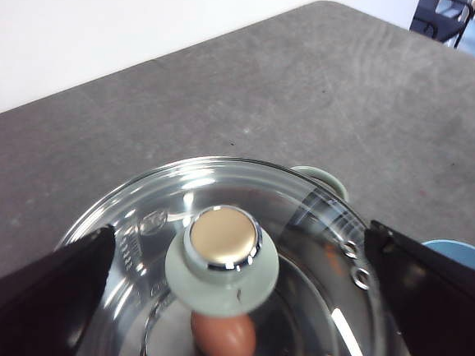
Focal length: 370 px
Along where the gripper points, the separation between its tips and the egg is 0.098 meters.
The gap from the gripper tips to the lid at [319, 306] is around 0.212 meters.
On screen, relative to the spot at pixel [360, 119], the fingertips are lower.
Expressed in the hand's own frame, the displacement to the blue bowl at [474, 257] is 0.232 meters to the right, 0.152 meters down and 0.202 meters forward.
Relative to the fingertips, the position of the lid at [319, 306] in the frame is lower.
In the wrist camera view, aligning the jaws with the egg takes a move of 0.017 meters to the left and 0.146 meters down.
